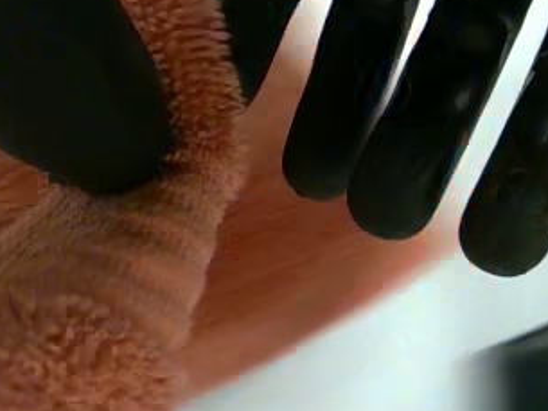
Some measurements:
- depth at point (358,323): 28.2 cm.
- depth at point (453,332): 31.3 cm.
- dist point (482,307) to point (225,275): 14.3 cm.
